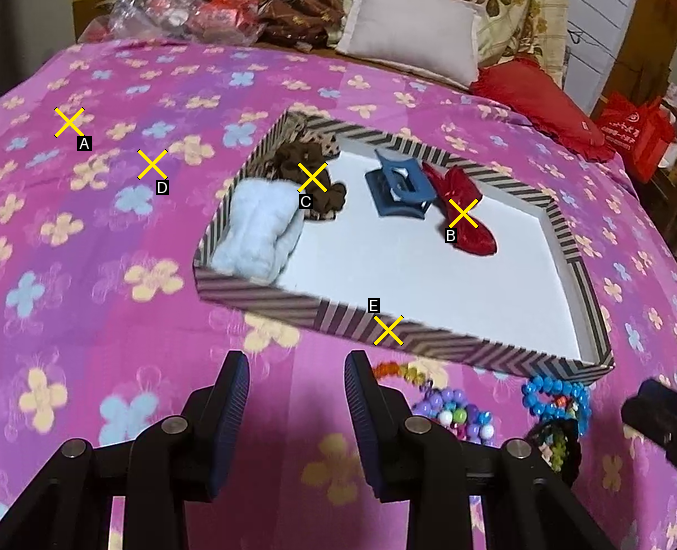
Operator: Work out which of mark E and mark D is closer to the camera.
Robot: mark E
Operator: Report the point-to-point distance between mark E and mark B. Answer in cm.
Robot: about 15.8 cm
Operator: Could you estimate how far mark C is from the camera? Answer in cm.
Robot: about 27.7 cm
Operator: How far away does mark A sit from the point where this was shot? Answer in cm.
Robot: about 31.8 cm
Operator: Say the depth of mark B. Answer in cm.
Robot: about 29.8 cm
